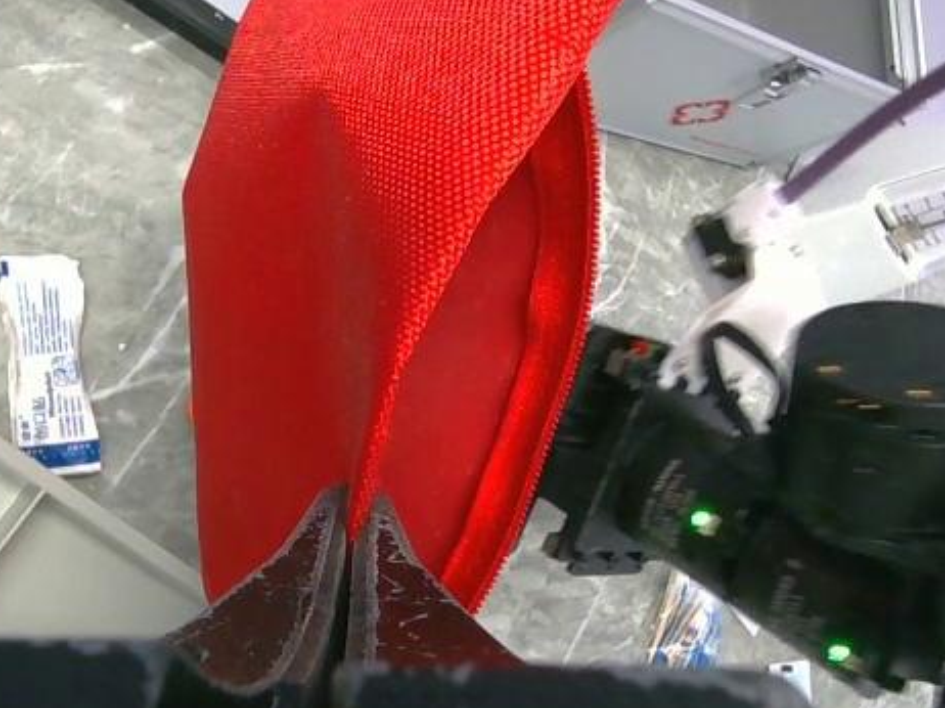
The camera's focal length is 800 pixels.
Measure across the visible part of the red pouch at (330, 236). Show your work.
Actual size ≈ 8.7 cm
Opposite edges: (185, 208), (591, 288)
Apparent size = sqrt((591 - 185)^2 + (288 - 208)^2) = 414 px
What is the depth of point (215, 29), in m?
0.34
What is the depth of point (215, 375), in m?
0.18
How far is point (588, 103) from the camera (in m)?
0.14
